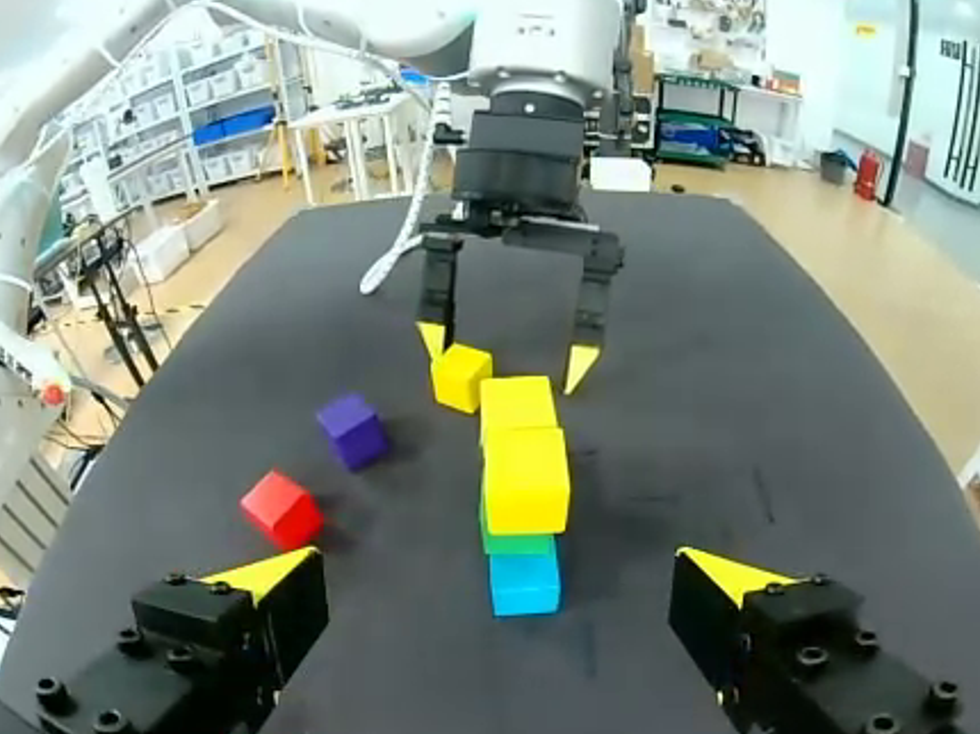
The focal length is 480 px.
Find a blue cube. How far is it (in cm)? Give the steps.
Position in the image: (352, 425)
Endpoints: (337, 399), (372, 461)
Span in the image = √((372 - 337)² + (461 - 399)²) = 71 px
Physical span ≈ 4.4 cm
Distance = focal length × physical span / span in the image = 480 × 4.4 / 71 = 29.7 cm
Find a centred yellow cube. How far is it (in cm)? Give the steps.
Position in the image: (525, 484)
Endpoints: (526, 429), (526, 534)
Span in the image = 534 - 429 = 105 px
Physical span ≈ 4.0 cm
Distance = focal length × physical span / span in the image = 480 × 4.0 / 105 = 18.3 cm
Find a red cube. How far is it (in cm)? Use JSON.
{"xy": [281, 507], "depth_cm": 22.7}
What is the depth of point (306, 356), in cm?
37.5
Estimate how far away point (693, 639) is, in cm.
9.0
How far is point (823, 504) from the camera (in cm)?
24.7
